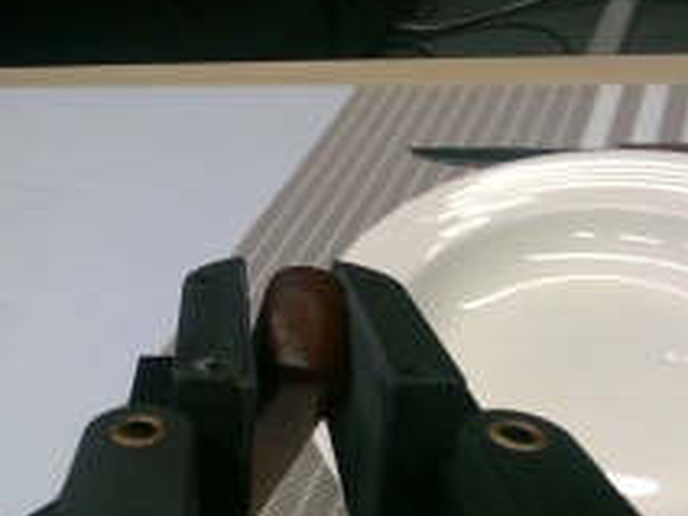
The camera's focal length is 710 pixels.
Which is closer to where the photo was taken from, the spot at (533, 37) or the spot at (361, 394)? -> the spot at (361, 394)
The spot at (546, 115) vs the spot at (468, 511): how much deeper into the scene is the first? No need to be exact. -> around 37 centimetres
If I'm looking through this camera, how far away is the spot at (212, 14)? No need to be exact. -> around 170 centimetres
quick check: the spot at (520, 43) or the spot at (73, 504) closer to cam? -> the spot at (73, 504)
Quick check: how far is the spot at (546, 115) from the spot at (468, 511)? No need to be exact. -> around 39 centimetres
